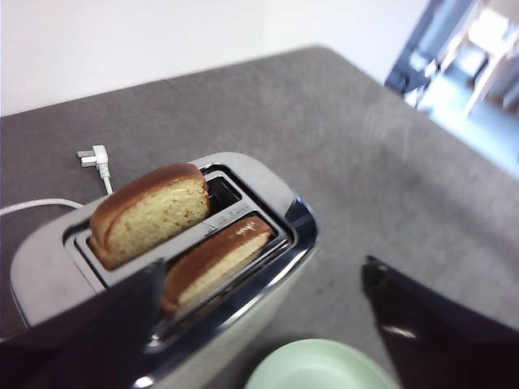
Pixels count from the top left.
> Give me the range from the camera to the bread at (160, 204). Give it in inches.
12.2 in
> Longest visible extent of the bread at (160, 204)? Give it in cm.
10.7 cm
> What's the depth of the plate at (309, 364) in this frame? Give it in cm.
45.4 cm
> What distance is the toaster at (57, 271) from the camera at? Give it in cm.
27.8 cm
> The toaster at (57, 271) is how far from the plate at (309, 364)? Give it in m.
0.313 m
